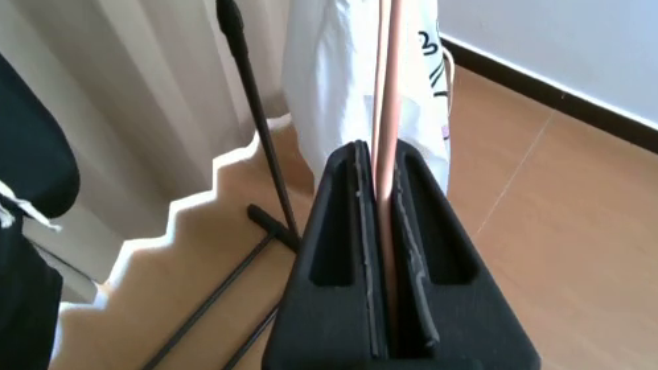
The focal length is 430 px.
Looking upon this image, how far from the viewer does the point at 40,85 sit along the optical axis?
83.7cm

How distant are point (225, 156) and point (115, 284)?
0.500 meters

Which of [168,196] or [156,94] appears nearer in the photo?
[156,94]

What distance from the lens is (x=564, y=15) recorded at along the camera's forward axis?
1.261m

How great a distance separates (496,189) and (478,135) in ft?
0.722

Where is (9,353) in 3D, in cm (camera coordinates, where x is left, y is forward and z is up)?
(35.8, 49.7, -18.9)

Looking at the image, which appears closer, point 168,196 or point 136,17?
point 136,17

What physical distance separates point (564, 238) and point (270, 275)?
0.857 m

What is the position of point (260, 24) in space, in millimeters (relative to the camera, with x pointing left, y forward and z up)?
(191, 1203, 449)

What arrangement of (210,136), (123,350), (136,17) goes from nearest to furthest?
(136,17) → (123,350) → (210,136)

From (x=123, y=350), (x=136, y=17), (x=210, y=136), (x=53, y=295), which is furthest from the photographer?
(x=210, y=136)

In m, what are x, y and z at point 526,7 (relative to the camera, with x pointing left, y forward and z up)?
(-0.616, 1.320, 0.556)

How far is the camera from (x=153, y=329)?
1175mm

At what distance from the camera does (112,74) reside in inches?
37.28

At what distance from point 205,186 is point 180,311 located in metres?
0.379

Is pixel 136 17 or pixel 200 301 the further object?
pixel 200 301

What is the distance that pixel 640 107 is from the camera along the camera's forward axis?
1313 millimetres

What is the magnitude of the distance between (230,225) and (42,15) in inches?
28.48

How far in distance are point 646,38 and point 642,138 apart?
13.68 inches

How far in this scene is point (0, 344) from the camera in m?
0.483

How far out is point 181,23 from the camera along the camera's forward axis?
1.023 meters

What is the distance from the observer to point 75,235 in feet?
3.475

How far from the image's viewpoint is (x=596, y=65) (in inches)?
51.43
